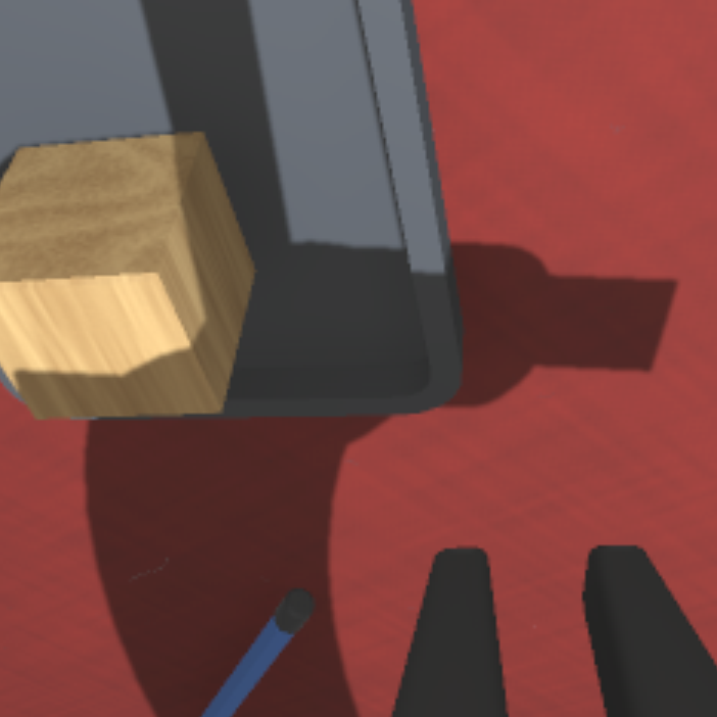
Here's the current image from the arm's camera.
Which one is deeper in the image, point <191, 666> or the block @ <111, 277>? point <191, 666>
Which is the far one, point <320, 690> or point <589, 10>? point <320, 690>
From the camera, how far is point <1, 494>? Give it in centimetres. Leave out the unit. 29.7
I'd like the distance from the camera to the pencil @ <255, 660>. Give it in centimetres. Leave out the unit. 34.1
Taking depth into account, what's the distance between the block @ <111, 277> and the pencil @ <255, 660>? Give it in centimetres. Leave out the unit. 20.5
